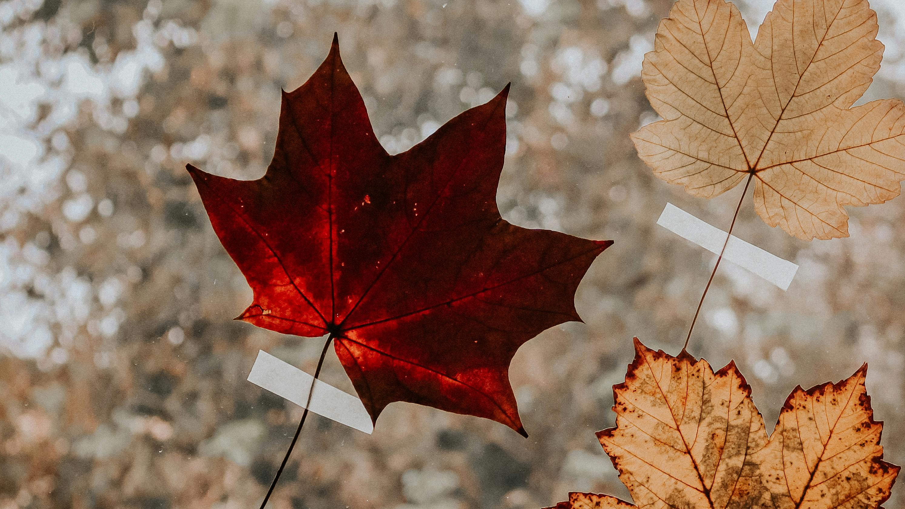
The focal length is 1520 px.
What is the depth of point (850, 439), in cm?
44.1
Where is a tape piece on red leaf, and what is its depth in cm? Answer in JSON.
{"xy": [301, 390], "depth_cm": 45.8}
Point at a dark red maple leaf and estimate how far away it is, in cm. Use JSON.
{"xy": [397, 250], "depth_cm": 47.2}
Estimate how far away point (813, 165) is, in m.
0.475
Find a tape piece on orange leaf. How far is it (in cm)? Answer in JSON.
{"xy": [733, 247], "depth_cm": 48.9}
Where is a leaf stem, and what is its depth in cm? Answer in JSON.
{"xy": [283, 461], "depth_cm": 43.5}
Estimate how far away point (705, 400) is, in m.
0.446
